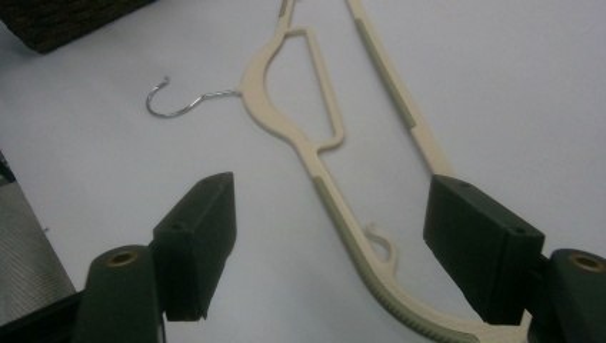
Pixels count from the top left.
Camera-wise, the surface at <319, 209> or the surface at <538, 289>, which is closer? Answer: The surface at <538, 289>
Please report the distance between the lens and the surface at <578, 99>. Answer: 224 mm
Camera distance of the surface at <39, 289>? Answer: 235 mm
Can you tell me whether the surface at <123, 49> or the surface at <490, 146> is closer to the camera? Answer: The surface at <490, 146>
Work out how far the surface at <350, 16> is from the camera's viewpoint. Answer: 314 mm
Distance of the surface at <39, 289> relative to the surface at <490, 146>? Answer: 344 mm
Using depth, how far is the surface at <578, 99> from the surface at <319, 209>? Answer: 207 mm
